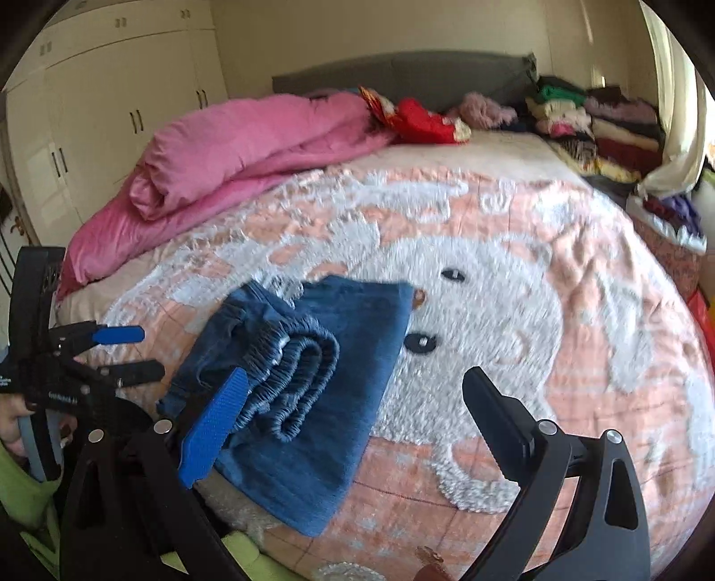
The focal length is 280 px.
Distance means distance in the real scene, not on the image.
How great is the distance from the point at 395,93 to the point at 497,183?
1.638m

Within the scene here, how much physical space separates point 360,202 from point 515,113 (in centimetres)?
151.8

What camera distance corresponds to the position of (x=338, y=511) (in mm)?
152

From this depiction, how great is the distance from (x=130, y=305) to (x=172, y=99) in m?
2.488

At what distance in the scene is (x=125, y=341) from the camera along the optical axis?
20.5cm

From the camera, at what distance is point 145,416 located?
238mm

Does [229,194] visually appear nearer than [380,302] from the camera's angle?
No

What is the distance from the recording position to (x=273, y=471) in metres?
0.169

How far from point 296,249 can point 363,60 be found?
212.4cm

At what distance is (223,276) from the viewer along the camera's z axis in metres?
0.388

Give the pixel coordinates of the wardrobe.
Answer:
(111, 111)

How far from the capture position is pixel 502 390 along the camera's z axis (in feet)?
0.624

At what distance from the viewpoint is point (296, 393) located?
186 millimetres

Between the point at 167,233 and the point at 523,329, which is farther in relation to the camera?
the point at 167,233

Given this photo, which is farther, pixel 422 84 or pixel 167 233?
pixel 422 84

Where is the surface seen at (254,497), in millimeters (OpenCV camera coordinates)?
(-74, 150, 151)

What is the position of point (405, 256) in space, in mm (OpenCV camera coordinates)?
(65, -49, 353)

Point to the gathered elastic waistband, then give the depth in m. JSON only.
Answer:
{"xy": [295, 380], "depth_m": 0.198}

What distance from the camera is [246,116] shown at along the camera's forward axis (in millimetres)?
535
